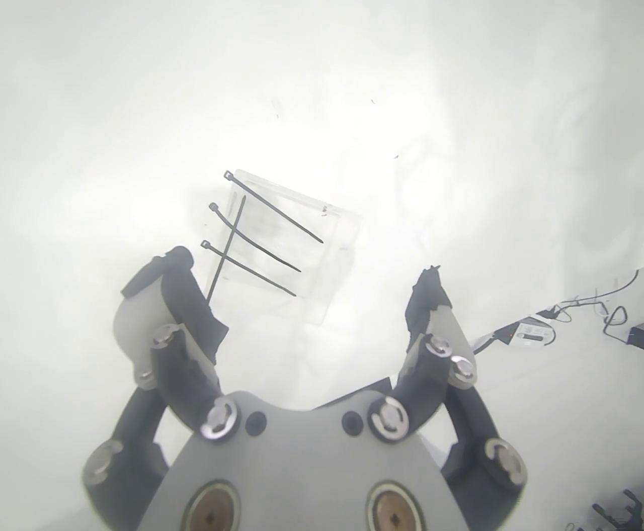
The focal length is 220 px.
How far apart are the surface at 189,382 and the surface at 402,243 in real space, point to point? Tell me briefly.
Straight line: 8.2 in.
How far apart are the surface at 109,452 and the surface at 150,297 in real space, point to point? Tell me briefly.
Straight line: 1.9 in.
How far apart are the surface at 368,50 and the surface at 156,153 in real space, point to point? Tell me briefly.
Straight line: 7.0 in.
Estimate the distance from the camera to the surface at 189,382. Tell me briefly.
2.8 in.
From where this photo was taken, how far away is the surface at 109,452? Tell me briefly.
2.5 in or so.
